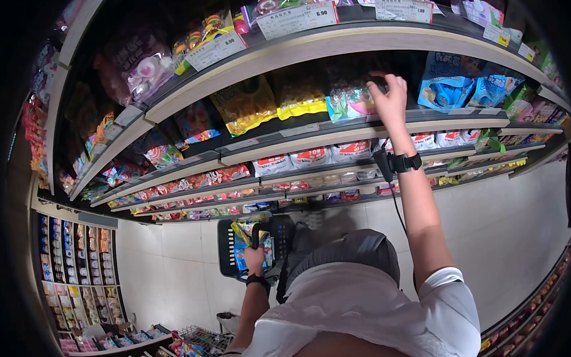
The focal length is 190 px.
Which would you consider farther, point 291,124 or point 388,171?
point 291,124

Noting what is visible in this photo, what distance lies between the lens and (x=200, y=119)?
513 millimetres

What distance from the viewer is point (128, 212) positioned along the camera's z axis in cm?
139.3

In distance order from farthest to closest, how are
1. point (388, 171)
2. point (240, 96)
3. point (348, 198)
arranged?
1. point (348, 198)
2. point (240, 96)
3. point (388, 171)

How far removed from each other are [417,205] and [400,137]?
0.137 meters

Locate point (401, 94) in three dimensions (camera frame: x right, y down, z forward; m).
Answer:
(0.221, -0.165, 0.287)

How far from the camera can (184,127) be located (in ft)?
1.764

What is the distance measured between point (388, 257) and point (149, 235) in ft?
8.621

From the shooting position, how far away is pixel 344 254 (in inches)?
16.19

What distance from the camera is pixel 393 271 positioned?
365mm

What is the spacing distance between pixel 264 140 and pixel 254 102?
11.3cm

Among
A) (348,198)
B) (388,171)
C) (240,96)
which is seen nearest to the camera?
(388,171)

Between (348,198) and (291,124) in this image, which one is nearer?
(291,124)

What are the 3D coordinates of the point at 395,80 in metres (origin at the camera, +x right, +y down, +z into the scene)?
(0.210, -0.194, 0.286)

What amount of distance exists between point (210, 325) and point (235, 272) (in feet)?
3.396

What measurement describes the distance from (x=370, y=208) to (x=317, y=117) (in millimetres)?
1049

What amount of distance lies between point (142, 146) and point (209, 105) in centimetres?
30.8

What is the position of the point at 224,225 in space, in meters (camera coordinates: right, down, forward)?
(-0.394, 0.297, 1.139)

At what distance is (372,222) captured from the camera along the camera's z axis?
1.255 m

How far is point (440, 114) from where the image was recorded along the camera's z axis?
34.7 centimetres

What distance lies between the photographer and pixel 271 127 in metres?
0.496

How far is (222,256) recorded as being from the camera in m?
1.063
